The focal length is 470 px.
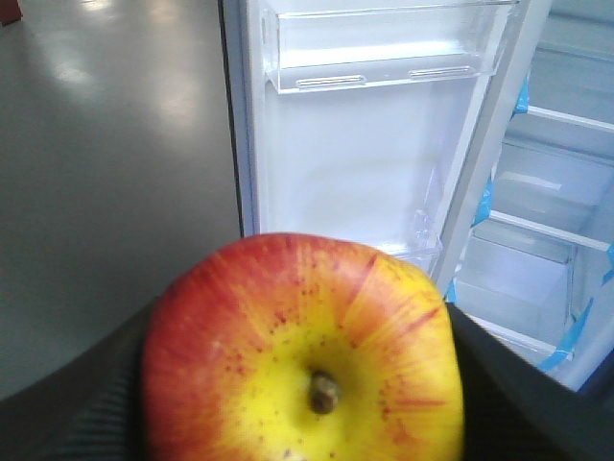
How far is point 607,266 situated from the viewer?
3.458ft

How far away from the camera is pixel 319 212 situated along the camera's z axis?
30.04 inches

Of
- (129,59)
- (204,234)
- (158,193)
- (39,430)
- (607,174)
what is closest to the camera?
(39,430)

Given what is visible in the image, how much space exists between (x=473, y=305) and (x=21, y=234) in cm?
165.5

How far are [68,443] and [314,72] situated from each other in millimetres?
537

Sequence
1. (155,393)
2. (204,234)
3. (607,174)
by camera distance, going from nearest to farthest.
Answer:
(155,393) < (607,174) < (204,234)

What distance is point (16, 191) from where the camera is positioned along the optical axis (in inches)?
79.81

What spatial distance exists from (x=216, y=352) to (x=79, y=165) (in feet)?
7.647

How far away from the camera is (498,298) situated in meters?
1.333

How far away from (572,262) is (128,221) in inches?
61.57

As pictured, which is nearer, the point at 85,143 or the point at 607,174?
the point at 607,174

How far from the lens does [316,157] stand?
0.686 m

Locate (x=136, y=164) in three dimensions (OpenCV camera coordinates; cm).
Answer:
(-77.5, -23.2, 218.4)

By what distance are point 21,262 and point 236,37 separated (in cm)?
158.1

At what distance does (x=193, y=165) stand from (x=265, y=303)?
7.115ft

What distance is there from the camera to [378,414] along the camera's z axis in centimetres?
8.7

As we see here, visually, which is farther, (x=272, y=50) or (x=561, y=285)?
(x=561, y=285)

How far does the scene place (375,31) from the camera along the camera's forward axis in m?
0.553

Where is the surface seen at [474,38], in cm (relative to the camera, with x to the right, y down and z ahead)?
(20.6, -21.5, 58.0)

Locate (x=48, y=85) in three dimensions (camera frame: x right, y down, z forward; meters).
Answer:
(-1.463, -0.737, 2.720)

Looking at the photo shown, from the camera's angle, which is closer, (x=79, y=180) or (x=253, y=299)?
(x=253, y=299)

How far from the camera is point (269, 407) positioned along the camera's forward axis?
0.086 m

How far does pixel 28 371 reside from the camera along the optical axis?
1425 millimetres
